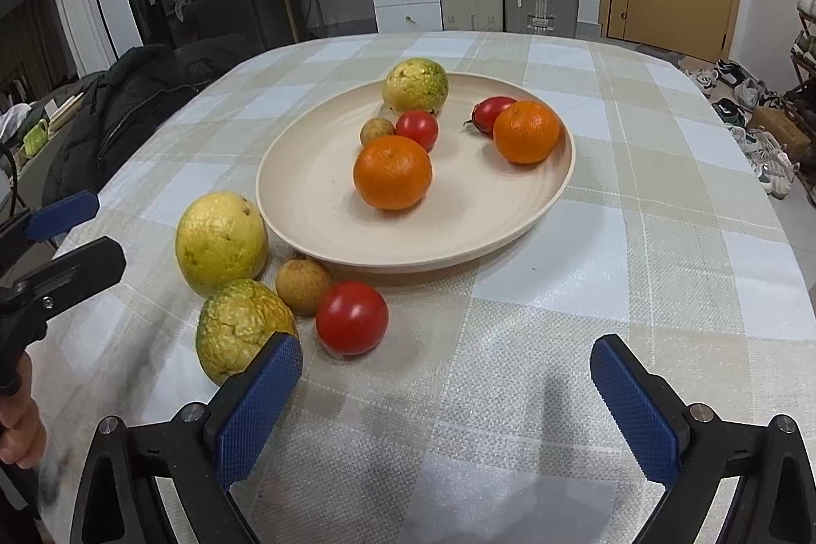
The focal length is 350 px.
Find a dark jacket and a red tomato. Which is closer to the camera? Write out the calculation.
Dark jacket: at (190, 68), depth ≈ 60.9 cm
Red tomato: at (351, 316), depth ≈ 13.1 cm
Depths: 13.1 < 60.9
Closer to the camera: red tomato
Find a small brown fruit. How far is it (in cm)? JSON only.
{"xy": [301, 283], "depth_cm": 14.5}
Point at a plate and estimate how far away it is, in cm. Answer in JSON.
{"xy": [482, 200], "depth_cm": 19.8}
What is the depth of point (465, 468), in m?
0.11
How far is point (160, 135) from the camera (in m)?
0.34
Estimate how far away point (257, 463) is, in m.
0.11
